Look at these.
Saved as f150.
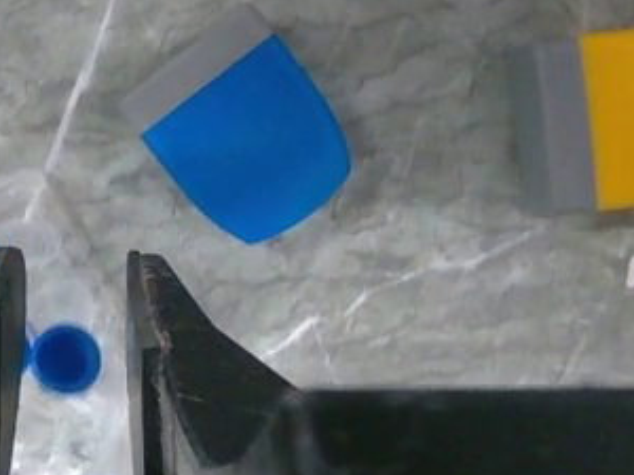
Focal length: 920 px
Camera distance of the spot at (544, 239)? Approximately 26.2 cm.
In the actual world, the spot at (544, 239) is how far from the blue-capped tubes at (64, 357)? Approximately 14.2 cm.
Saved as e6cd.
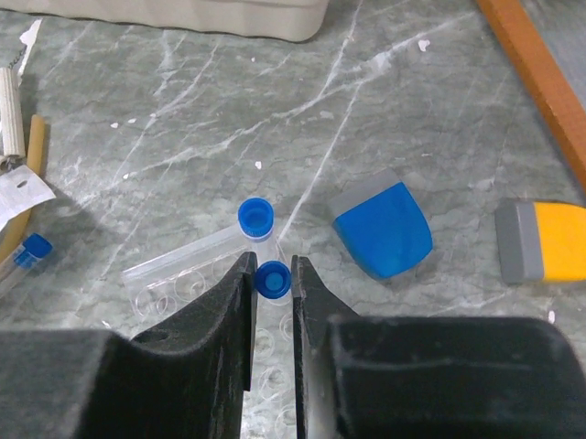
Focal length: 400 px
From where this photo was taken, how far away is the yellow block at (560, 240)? Approximately 21.1 cm.
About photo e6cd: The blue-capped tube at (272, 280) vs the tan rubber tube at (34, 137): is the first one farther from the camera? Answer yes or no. No.
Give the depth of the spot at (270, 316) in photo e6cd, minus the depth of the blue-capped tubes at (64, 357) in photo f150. 4.6 cm.
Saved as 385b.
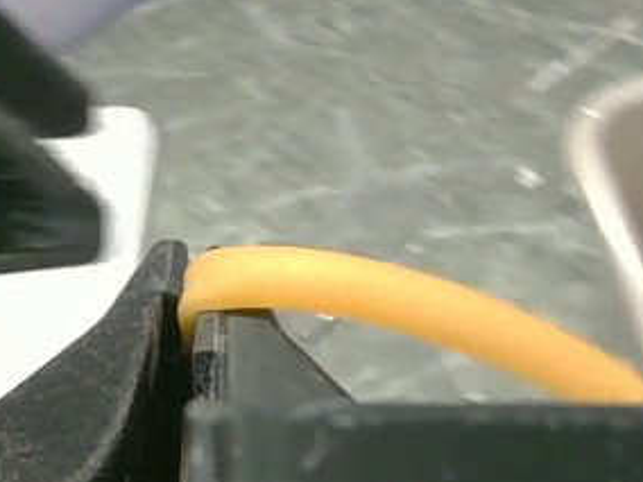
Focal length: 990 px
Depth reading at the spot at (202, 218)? Approximately 60.9 cm.
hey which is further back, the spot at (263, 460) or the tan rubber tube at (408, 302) The tan rubber tube at (408, 302).
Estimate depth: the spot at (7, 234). Approximately 17.9 cm.
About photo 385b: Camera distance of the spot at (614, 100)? Approximately 40.5 cm.
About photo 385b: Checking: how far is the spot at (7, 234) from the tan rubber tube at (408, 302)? Approximately 9.7 cm.
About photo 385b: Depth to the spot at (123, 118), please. Approximately 65.2 cm.
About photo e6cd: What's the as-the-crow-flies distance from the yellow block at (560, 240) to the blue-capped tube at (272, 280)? Approximately 16.7 cm.
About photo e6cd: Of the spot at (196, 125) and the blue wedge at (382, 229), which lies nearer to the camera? The blue wedge at (382, 229).
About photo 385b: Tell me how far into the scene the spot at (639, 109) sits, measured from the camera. Approximately 40.7 cm.
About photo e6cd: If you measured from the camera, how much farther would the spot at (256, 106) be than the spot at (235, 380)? Approximately 16.5 cm.
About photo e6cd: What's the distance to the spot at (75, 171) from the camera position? Approximately 23.6 cm.
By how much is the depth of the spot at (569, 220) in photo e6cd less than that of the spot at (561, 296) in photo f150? 5.0 cm.
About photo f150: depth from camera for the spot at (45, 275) Approximately 25.0 cm.
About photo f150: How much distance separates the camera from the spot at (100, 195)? Approximately 25.0 cm.
